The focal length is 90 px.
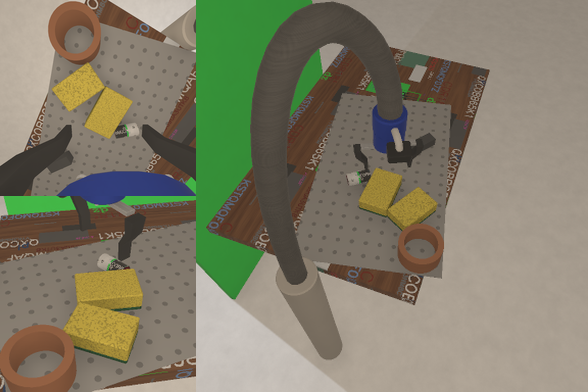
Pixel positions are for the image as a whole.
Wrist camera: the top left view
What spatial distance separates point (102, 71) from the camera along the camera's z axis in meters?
0.231

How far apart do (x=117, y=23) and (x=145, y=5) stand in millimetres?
860

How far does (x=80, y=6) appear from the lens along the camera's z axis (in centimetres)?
16.3

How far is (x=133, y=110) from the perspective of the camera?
25.1 centimetres

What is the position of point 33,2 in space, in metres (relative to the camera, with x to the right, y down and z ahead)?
(-0.533, -0.787, 0.731)

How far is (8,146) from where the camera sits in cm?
98.7

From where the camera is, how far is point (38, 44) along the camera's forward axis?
791mm

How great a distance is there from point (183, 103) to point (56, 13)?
36.9 centimetres

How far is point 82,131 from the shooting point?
0.264 meters

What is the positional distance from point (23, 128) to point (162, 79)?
49.59 inches

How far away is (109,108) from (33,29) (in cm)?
102.2

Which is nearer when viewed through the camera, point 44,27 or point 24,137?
point 44,27

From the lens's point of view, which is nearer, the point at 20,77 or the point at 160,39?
the point at 160,39

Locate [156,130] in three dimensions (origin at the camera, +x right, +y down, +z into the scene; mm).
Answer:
(175, 96, 263)

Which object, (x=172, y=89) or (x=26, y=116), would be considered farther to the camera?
(x=26, y=116)

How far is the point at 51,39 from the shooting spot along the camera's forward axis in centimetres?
17.4

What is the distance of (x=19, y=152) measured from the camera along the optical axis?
3.286 feet
